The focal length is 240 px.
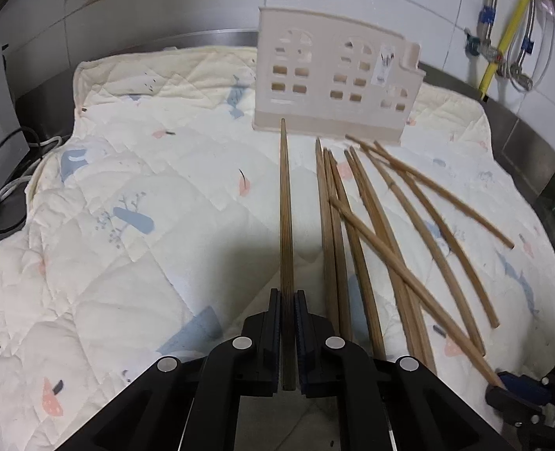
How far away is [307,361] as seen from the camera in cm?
7.0

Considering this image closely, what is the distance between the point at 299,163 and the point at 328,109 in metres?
0.076

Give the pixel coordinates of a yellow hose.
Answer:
[512,33]

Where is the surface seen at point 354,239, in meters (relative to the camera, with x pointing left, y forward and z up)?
(-0.054, 0.162, -0.009)

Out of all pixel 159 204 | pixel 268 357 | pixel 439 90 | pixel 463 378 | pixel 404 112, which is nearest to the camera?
pixel 268 357

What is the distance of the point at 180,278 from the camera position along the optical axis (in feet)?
0.451

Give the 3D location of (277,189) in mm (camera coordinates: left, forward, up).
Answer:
(0, 195, 30)

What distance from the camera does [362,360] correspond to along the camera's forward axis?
0.220 ft

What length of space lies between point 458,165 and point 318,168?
0.771 feet

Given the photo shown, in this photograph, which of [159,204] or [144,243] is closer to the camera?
[144,243]

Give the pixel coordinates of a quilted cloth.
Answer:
[128, 205]

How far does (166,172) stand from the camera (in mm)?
201

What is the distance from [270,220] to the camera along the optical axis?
172 millimetres

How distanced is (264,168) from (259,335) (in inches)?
6.27

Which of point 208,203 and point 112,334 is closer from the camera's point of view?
point 112,334

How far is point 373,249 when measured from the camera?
0.159 metres

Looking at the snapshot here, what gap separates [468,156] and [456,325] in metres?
0.325

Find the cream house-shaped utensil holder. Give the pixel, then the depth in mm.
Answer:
[332,84], 213 mm

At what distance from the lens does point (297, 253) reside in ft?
0.512

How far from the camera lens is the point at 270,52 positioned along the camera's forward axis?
0.192m
